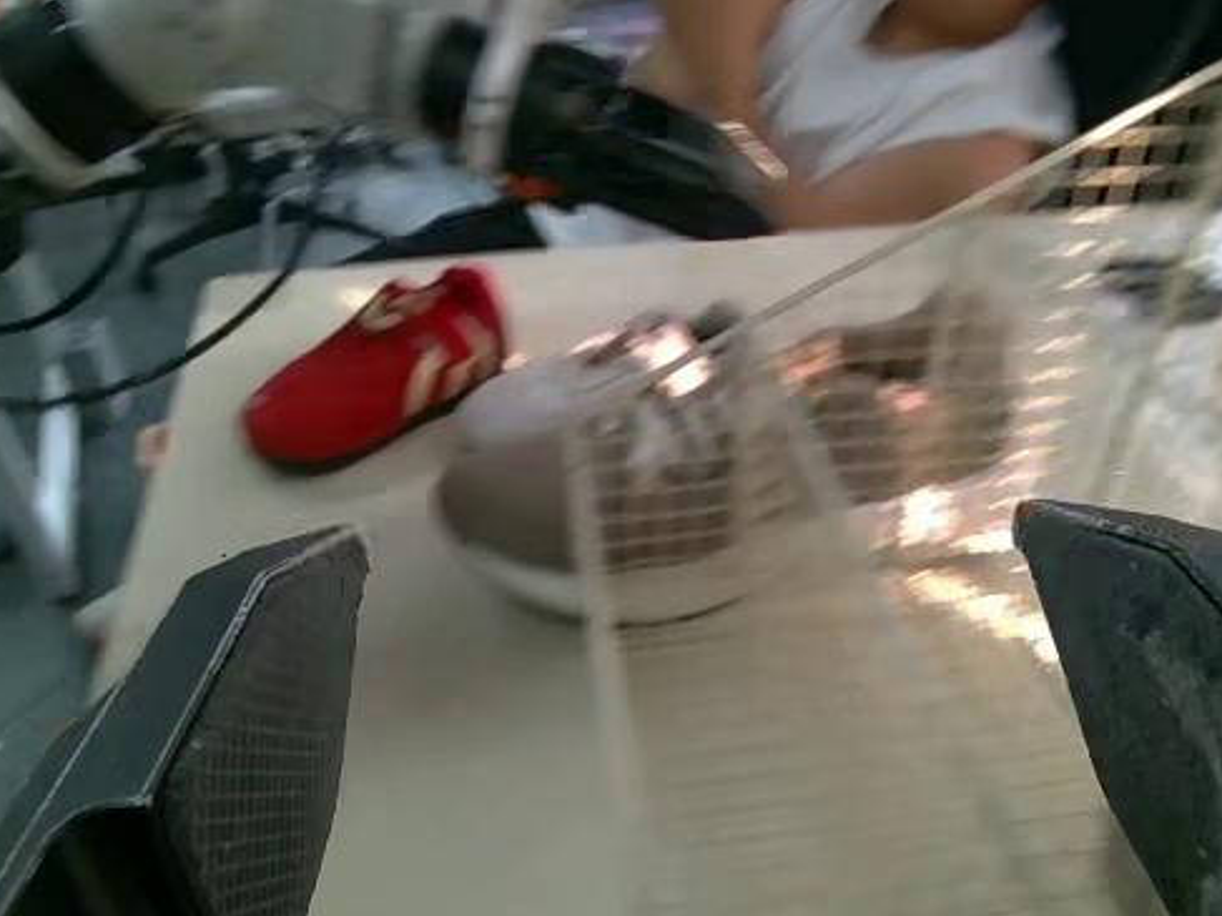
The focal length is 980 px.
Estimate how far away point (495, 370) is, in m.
0.561
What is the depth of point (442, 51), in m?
0.335
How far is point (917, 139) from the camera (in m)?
0.887
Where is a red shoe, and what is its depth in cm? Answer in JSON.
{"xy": [417, 347], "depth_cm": 51.9}
